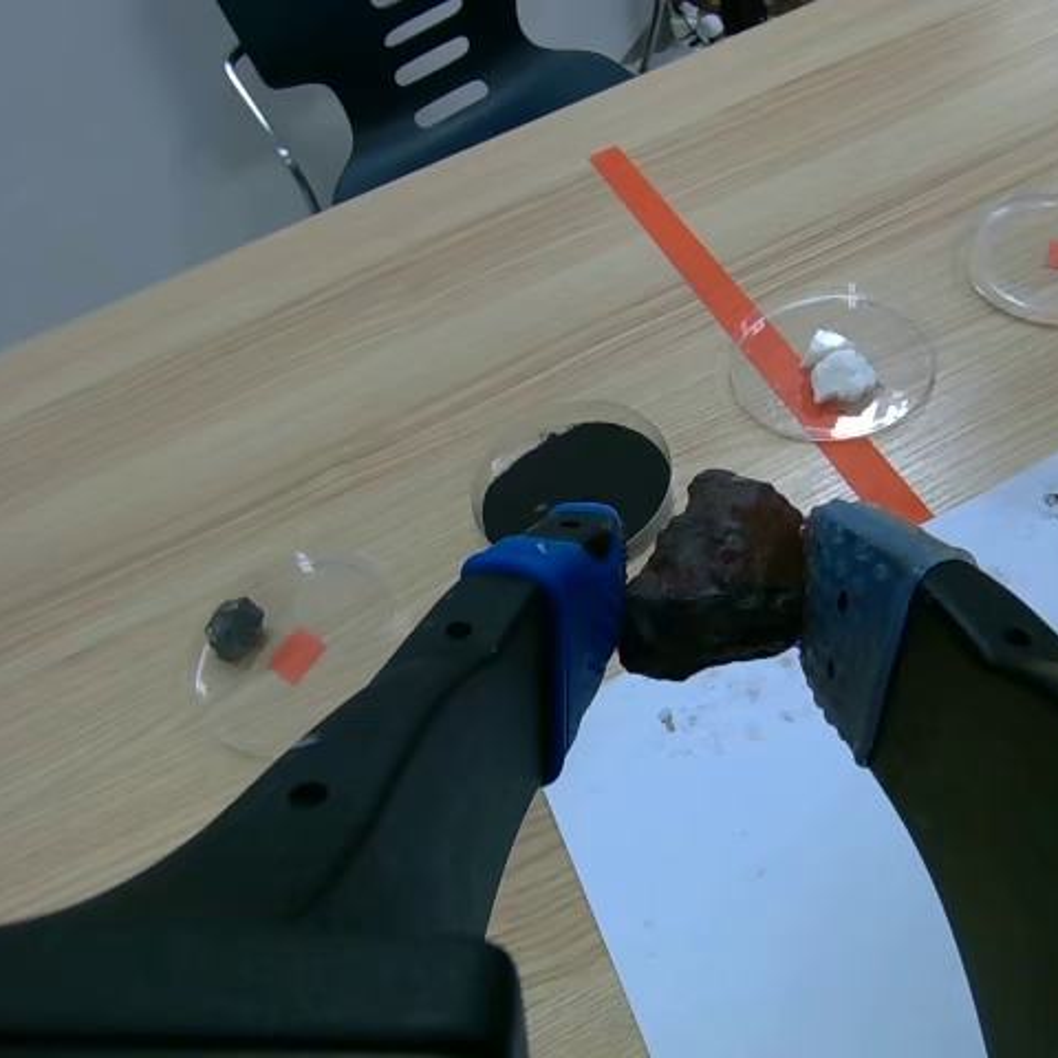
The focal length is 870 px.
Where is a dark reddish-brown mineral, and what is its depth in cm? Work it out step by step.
Pixel: (719, 580)
Edges: (709, 667), (722, 469)
Span in the image = √((722 − 709)² + (667 − 469)²) = 198 px
True span ≈ 3.3 cm
Depth = focal length × true span / span in the image = 870 × 3.3 / 198 = 14.5 cm
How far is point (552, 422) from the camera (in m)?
0.41
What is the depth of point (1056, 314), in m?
0.39
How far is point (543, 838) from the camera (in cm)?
30.3
